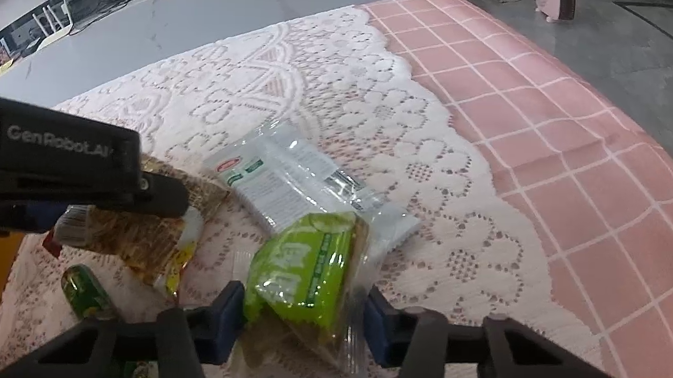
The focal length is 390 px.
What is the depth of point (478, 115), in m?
0.238
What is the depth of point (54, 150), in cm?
9.4
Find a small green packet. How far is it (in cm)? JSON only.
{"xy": [298, 271], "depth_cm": 12.0}
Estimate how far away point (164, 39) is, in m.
1.456
